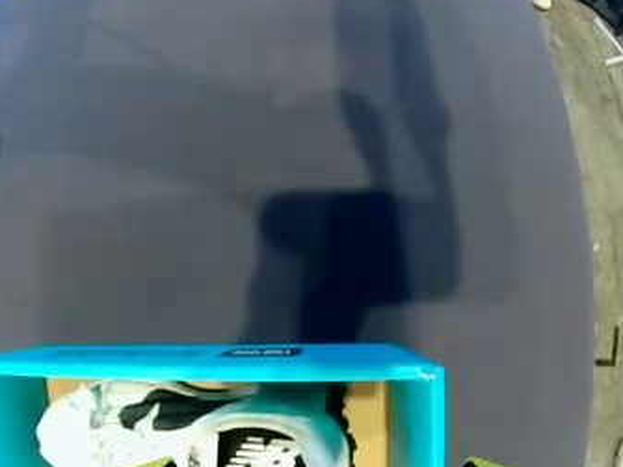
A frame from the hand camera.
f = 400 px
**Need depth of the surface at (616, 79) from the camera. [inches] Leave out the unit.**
51.0

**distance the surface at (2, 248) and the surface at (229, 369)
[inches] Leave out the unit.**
14.6

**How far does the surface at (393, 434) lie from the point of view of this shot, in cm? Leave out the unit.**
30.3

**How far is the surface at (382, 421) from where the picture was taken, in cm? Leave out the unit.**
32.1

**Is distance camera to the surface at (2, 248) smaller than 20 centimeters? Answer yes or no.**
No

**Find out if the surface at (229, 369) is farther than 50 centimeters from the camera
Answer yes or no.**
No

